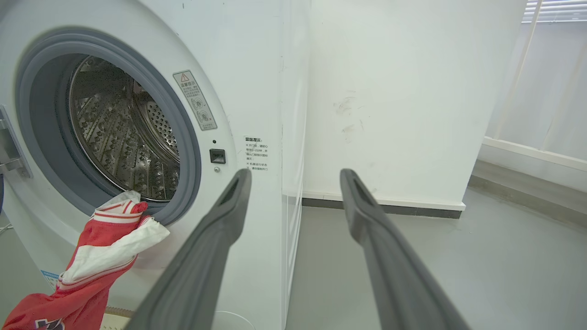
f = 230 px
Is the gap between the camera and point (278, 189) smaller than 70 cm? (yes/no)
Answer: Yes.
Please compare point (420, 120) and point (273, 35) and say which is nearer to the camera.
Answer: Point (273, 35).
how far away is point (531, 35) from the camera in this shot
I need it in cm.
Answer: 105.8 cm.
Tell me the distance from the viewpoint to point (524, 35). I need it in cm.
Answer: 107.2 cm.
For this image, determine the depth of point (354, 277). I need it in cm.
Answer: 70.3 cm.
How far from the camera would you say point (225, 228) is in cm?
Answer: 8.0 cm.
